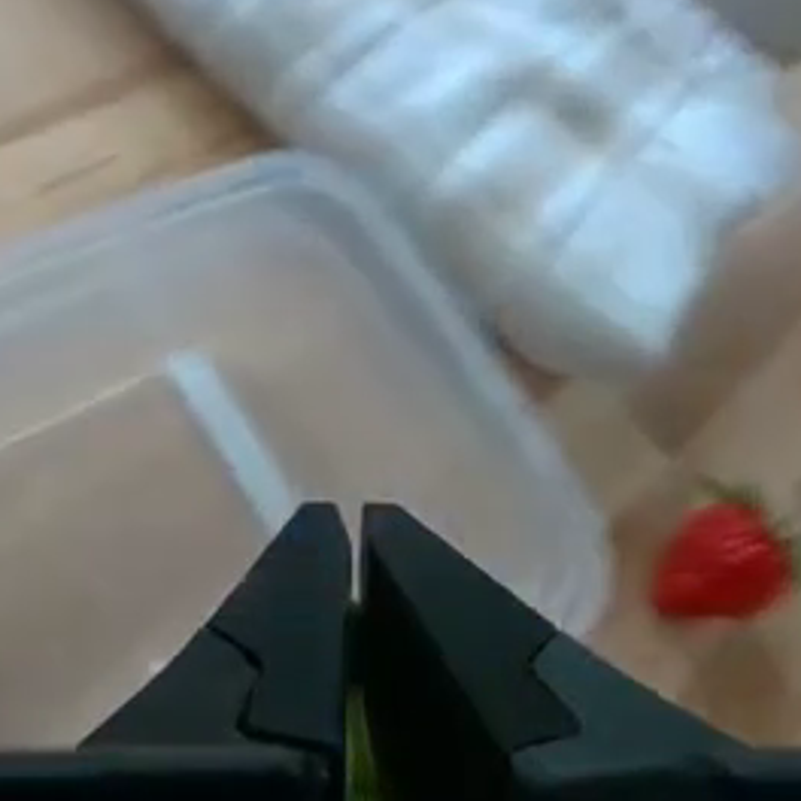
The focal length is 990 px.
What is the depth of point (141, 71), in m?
0.287
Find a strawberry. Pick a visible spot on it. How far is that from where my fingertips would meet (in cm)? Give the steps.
Where the fingertips would meet: pixel (367, 556), depth ≈ 11.0 cm
Strawberry: pixel (726, 574), depth ≈ 26.1 cm
Ahead = object depth - fingertip depth = 26.1 - 11.0 = 15.1 cm
Right of the fingertips ≈ 11.0 cm
Down from the fingertips ≈ 3.2 cm
Distance = √(ahead² + right² + down²) = √(15.1² + 11.0² + 3.2²) = 19.0 cm
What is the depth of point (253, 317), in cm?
26.6
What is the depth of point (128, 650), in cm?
21.6
